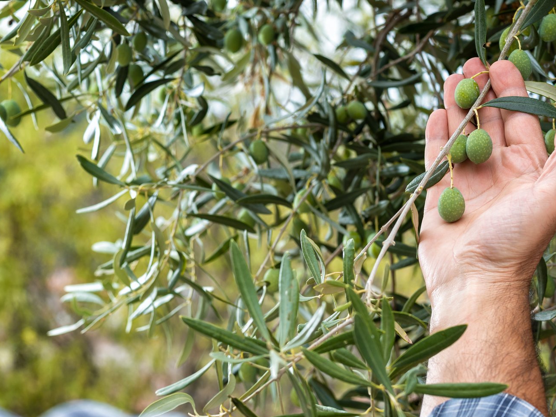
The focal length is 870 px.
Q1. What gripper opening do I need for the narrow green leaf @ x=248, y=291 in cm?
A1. 1.1 cm

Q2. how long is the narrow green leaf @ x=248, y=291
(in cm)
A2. 6.9 cm

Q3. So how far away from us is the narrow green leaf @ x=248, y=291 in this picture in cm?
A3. 56.0 cm

